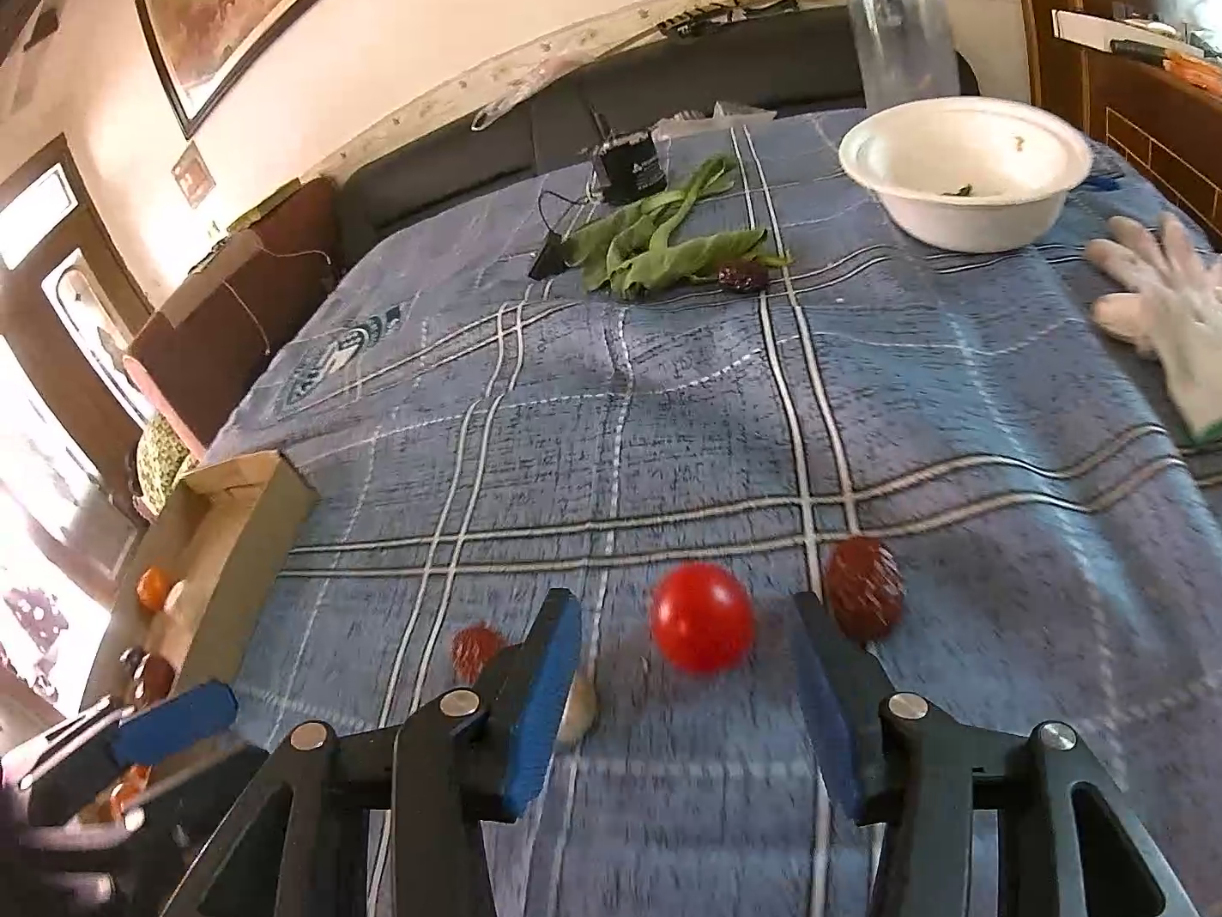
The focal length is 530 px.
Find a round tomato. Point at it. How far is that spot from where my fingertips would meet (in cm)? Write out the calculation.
Where the fingertips would meet: at (682, 610), depth ≈ 12.9 cm
Round tomato: at (702, 615), depth ≈ 13.0 cm
Ahead = object depth − fingertip depth = 13.0 − 12.9 = 0.1 cm
Right of the fingertips ≈ 0.5 cm
Down from the fingertips ≈ 0.1 cm
Straight-line distance = √(ahead² + right² + down²) = √(0.1² + 0.5² + 0.1²) = 0.5 cm
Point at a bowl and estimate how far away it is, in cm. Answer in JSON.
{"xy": [964, 169], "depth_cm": 26.2}
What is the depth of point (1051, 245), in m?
0.226
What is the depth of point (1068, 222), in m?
0.235
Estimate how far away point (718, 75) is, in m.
0.957
